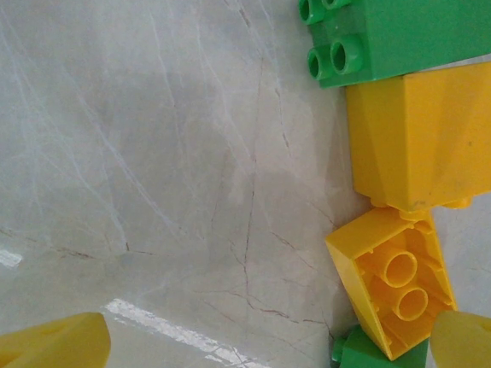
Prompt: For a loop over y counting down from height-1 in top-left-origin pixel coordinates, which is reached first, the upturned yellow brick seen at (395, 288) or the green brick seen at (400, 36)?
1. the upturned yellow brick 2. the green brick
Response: 1

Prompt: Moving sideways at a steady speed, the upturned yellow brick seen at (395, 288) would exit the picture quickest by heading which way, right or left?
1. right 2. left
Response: 1

